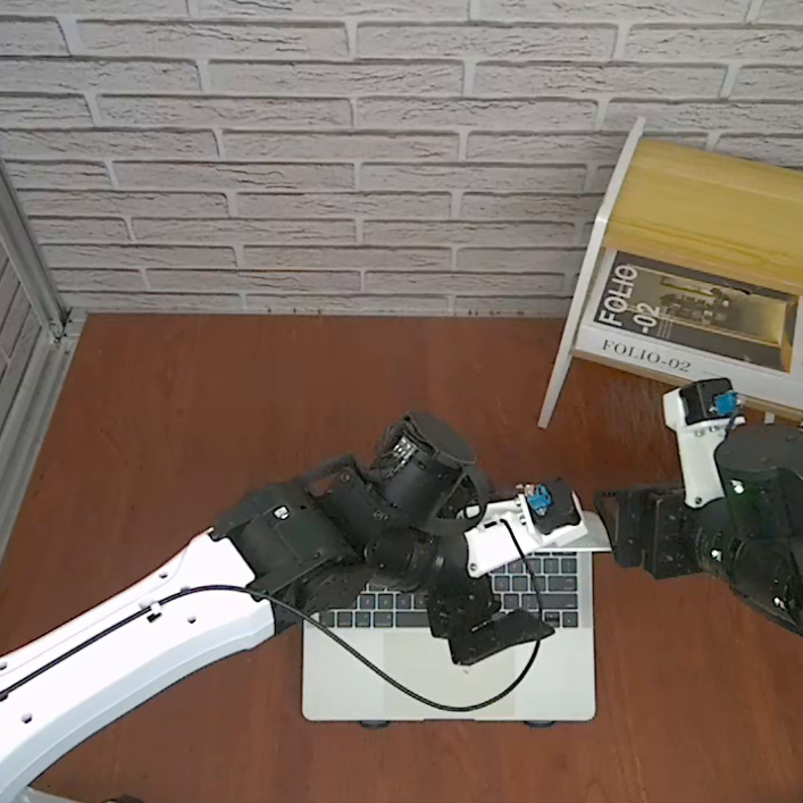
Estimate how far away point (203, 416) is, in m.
1.116
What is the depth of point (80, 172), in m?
1.076
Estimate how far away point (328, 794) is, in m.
0.819
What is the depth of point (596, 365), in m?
0.968
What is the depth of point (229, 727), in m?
0.855
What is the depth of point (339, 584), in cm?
50.3
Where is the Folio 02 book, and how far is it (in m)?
(653, 311), 0.962 m
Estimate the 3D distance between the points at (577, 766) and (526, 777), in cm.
5.4
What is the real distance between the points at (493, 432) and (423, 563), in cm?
53.9
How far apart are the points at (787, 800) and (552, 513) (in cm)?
49.2
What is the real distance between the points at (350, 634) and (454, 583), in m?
0.298
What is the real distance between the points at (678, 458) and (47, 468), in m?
0.804
